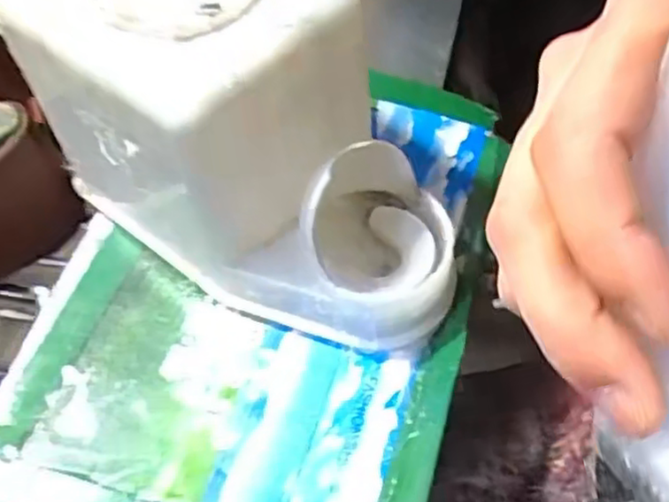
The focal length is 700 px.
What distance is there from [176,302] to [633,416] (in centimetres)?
34.2

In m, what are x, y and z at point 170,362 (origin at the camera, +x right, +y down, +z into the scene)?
(-0.093, 0.065, 0.430)

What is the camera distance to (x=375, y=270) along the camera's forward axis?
16.52 inches

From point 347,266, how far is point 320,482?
0.396 ft

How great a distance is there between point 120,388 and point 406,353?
164 mm

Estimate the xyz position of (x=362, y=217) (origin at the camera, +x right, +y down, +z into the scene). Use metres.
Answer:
(0.019, -0.021, 0.447)

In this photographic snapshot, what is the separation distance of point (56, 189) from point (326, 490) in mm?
281

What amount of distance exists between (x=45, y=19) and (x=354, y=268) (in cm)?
20.2

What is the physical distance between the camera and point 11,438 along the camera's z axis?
411 millimetres

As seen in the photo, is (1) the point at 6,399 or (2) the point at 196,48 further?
(1) the point at 6,399

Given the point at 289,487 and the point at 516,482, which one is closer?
the point at 289,487

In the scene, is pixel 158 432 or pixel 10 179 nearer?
pixel 158 432

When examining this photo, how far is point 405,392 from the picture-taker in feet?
1.33

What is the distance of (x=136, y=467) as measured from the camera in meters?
0.40

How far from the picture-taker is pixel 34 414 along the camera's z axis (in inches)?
16.48

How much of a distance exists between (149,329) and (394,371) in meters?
0.15

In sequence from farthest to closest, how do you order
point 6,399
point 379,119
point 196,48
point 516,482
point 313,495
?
point 379,119
point 516,482
point 6,399
point 313,495
point 196,48

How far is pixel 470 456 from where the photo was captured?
0.49 metres

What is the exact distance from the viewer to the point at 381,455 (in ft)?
1.28

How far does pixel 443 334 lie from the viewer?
0.42m

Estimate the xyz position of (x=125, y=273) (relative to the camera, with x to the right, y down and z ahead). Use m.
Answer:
(-0.128, 0.014, 0.464)

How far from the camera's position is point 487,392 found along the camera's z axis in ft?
1.70

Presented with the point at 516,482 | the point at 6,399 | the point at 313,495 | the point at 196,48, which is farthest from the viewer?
the point at 516,482
